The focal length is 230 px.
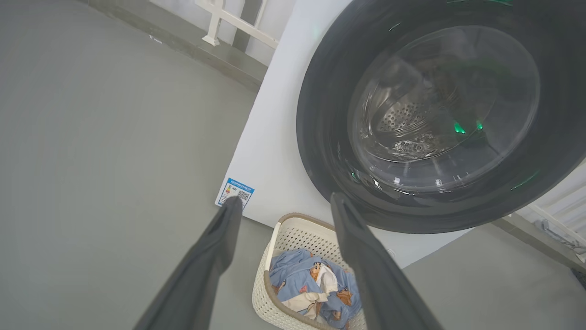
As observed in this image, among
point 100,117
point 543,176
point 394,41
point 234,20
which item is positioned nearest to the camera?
point 394,41

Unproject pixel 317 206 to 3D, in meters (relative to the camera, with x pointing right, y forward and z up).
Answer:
(0.059, 0.526, -0.108)

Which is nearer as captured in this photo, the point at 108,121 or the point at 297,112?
the point at 297,112

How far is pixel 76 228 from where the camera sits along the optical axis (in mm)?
405

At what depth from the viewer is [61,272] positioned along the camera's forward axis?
0.352 metres

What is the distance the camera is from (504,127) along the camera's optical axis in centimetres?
37.6

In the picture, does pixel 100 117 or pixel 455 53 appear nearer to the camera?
pixel 455 53

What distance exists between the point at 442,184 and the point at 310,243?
12.77 inches

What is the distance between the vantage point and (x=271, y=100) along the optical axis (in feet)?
1.252

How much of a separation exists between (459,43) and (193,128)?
2.343 ft

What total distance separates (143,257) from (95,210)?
0.139 meters

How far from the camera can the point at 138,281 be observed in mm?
400

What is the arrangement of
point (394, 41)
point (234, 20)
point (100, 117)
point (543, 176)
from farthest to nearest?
point (234, 20), point (100, 117), point (543, 176), point (394, 41)

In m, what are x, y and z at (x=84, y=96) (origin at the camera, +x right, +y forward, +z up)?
(-0.584, 0.617, 0.183)

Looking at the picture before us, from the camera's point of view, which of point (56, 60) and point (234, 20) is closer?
point (56, 60)

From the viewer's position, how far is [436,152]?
452 millimetres

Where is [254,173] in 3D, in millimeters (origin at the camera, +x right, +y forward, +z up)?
(-79, 480, -28)

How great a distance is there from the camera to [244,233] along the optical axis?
56.6 cm

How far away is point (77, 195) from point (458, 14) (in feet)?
2.353

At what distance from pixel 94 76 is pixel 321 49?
0.768m

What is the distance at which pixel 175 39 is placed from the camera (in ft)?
3.109

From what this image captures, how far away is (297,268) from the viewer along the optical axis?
0.491 meters

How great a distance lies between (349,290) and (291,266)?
0.153 metres
